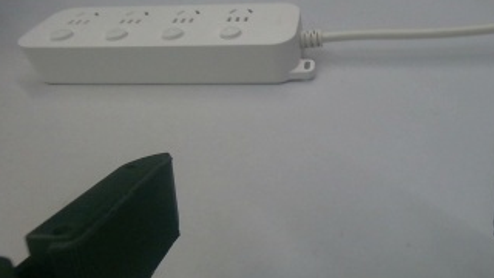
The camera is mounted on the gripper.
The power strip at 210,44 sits 22.4 cm from the camera.
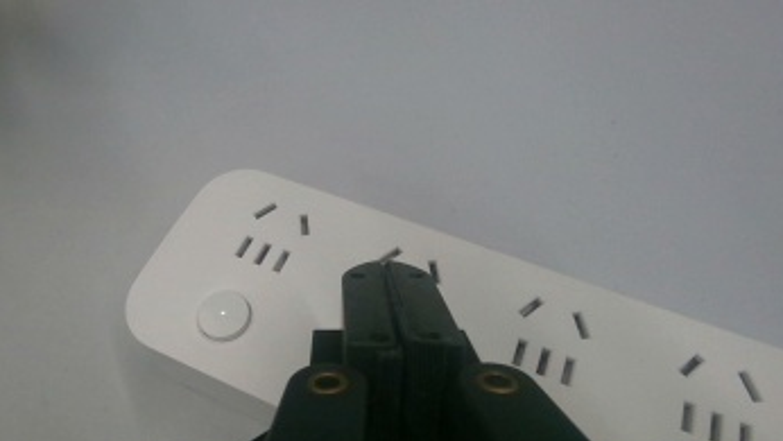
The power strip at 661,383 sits 12.6 cm from the camera.
